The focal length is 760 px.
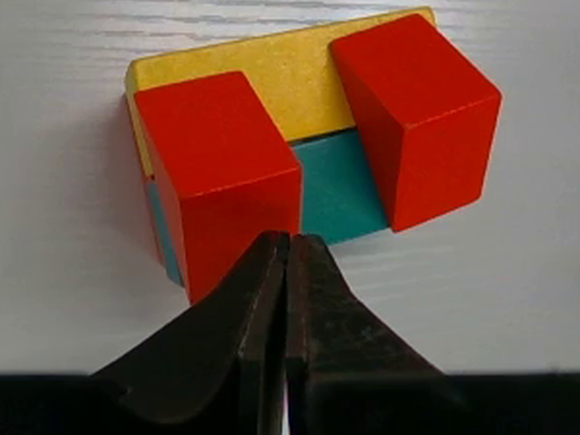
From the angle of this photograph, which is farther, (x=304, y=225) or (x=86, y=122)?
(x=86, y=122)

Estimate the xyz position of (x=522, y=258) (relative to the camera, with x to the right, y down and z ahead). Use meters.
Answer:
(0.076, 0.013, 0.244)

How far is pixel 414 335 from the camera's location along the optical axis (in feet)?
0.766

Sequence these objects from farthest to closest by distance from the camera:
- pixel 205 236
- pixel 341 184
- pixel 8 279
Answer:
pixel 8 279 > pixel 341 184 > pixel 205 236

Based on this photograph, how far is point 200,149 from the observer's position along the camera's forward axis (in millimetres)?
151

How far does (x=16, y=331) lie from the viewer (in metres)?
0.201

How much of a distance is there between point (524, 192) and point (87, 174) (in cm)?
13.7

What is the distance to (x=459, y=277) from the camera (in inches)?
9.36

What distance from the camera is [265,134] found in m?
0.156

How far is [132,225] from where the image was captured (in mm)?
209

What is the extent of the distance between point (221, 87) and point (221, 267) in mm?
39

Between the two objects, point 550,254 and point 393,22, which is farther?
point 550,254

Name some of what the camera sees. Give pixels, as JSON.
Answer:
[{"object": "wood block tower", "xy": [308, 153]}]

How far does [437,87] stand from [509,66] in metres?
0.092

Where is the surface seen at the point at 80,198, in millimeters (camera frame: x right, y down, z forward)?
(-56, -5, 205)

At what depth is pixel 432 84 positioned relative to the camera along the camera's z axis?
0.163m

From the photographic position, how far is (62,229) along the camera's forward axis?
0.669 feet

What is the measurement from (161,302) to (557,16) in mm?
160
